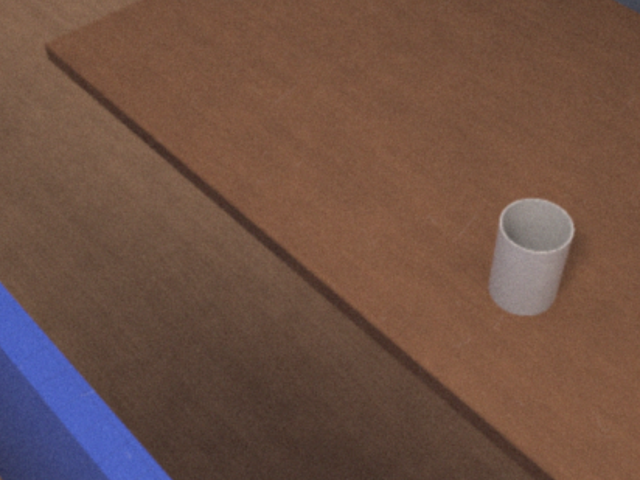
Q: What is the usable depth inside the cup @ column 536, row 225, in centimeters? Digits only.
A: 9.8
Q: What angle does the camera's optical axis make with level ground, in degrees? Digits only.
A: 49
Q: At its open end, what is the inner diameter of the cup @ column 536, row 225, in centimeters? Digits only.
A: 6.9
